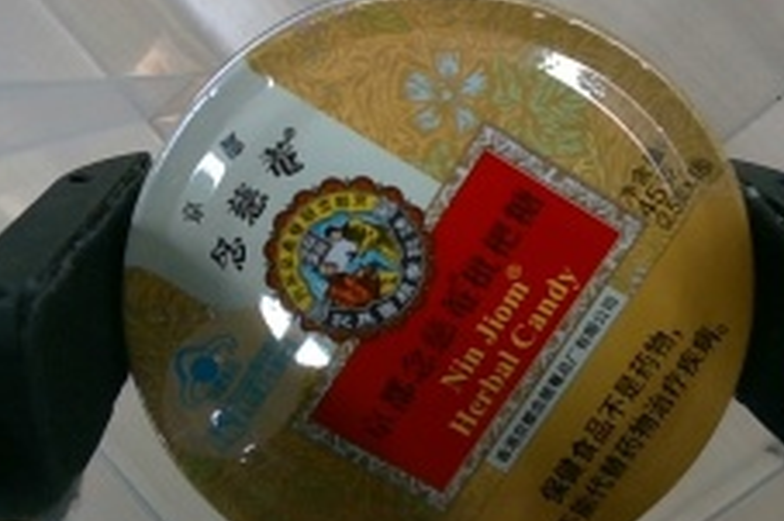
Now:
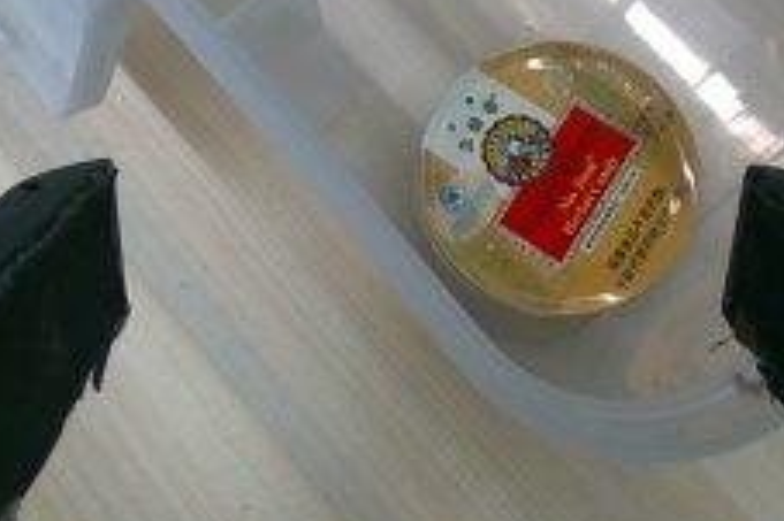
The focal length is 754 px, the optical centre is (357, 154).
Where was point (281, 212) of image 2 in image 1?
hidden
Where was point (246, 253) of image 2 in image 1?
hidden
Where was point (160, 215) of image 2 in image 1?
out of view
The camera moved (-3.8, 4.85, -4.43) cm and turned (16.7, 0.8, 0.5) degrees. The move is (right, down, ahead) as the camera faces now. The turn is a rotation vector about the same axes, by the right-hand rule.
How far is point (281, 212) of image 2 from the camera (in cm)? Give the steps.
Same point in image 1: hidden, so can't triangulate
Depth by eye ≈ 21.6 cm
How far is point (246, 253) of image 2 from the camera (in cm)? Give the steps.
Same point in image 1: hidden, so can't triangulate
Depth by eye ≈ 21.5 cm
